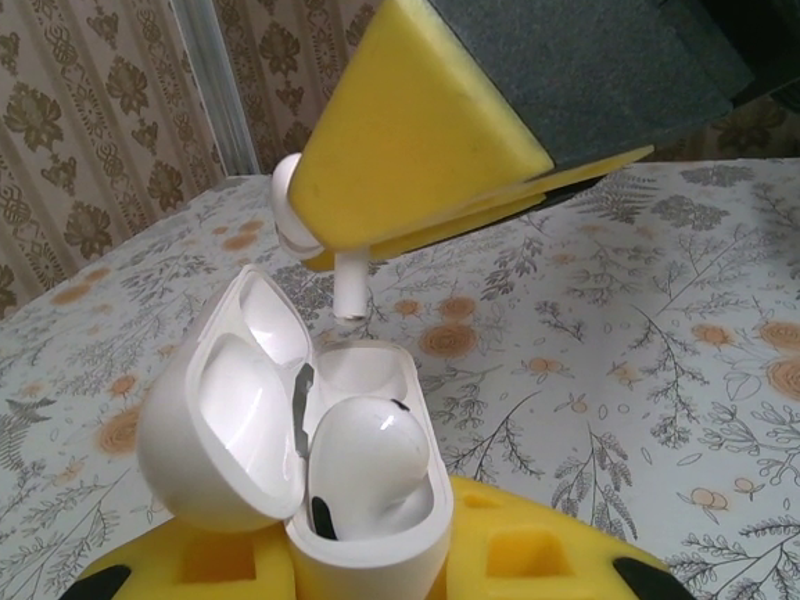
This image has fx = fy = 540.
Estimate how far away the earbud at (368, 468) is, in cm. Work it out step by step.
Actual size ≈ 1.4 cm
Edge pixels: (308, 468), (426, 468)
Size in the image = 426 − 308 = 118 px
Depth = focal length × actual size / size in the image = 540 × 1.4 / 118 = 6.4 cm
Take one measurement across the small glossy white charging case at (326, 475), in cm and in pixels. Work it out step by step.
Actual size ≈ 3.8 cm
Edge pixels: (159, 377), (447, 546)
Size in the image = √((447 − 159)² + (546 − 377)²) = 334 px
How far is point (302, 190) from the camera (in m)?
0.090
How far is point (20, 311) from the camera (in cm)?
54.6
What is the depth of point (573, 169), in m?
0.081
